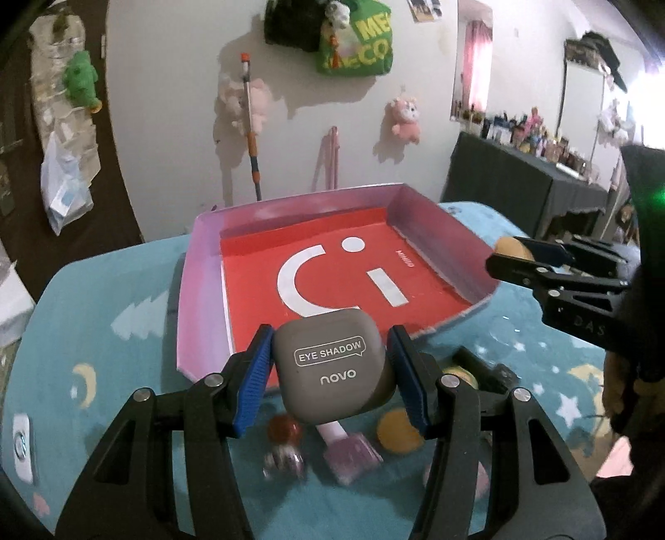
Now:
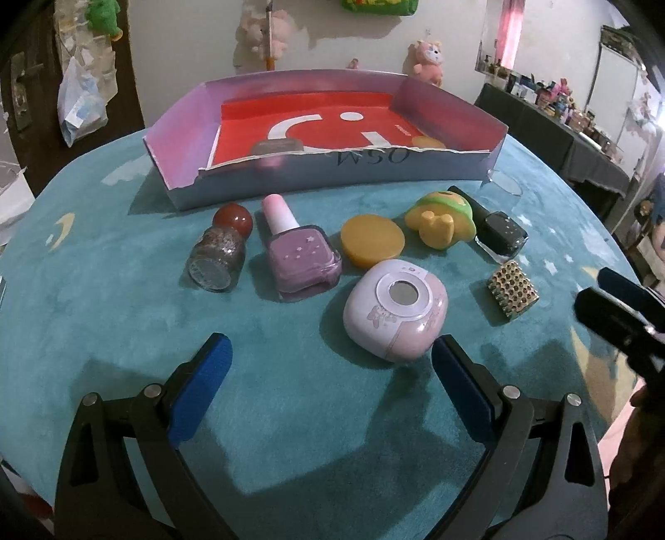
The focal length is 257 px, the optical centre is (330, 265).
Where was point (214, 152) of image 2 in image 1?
[227, 309]
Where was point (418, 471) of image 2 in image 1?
out of view
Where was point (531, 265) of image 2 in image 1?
hidden
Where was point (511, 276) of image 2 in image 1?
hidden
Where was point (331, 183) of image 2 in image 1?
hidden
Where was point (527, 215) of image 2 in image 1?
[521, 338]
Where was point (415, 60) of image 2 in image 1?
[392, 120]
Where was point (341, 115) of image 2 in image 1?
[343, 244]
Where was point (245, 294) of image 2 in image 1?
[311, 483]
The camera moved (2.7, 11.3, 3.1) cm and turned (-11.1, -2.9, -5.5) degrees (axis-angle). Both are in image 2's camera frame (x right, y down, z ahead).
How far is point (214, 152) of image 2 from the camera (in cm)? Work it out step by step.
In image 1: (227, 309)
Lens distortion: too large to triangulate
Depth ≈ 23.9 cm
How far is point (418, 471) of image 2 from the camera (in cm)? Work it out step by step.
In image 1: out of view, so can't triangulate
Depth ≈ 8.0 cm
